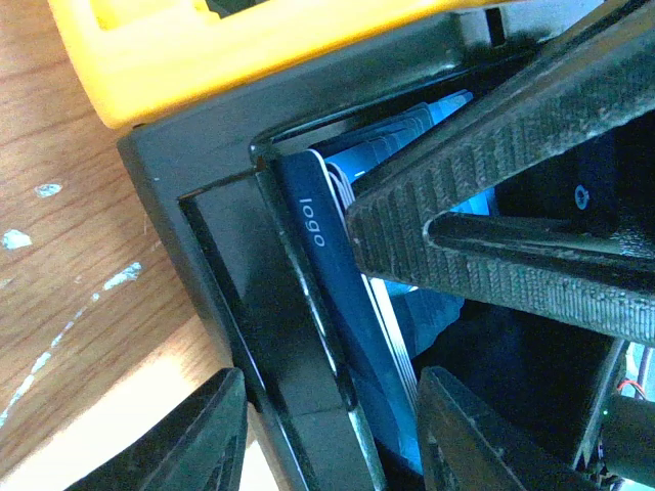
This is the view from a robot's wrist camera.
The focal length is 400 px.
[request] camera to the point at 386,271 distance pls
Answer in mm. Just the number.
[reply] 77
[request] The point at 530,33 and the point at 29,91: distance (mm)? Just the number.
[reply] 116
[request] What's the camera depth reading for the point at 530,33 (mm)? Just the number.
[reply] 88
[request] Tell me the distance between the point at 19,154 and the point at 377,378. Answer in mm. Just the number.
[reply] 100
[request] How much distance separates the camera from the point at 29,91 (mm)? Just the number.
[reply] 93
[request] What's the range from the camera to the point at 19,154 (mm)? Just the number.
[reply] 92
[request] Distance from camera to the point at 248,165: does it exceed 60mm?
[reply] Yes
